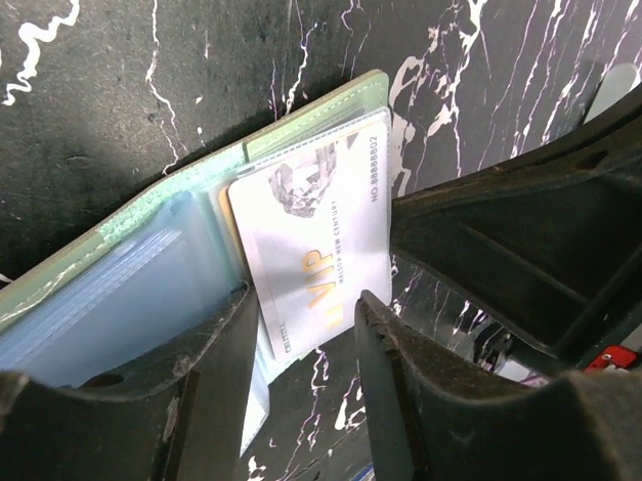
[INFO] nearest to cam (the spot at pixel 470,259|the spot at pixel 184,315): The spot at pixel 184,315
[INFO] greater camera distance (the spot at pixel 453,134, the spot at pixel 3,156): The spot at pixel 453,134
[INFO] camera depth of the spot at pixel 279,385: 0.19 m
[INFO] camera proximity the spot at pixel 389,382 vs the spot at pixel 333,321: The spot at pixel 389,382
